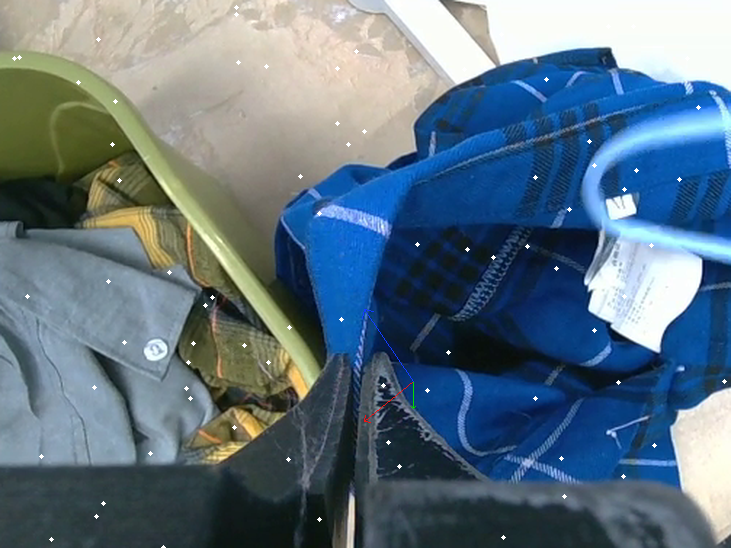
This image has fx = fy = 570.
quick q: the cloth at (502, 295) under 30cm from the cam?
yes
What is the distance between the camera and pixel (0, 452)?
around 32.0cm
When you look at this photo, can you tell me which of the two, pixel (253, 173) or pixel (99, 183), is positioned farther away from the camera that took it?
pixel (253, 173)
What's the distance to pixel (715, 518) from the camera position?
around 37.6cm
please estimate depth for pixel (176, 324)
around 30.4cm
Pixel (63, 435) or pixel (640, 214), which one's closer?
pixel (640, 214)
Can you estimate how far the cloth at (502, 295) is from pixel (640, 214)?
around 7.0cm
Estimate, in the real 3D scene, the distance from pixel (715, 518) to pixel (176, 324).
around 37.7cm
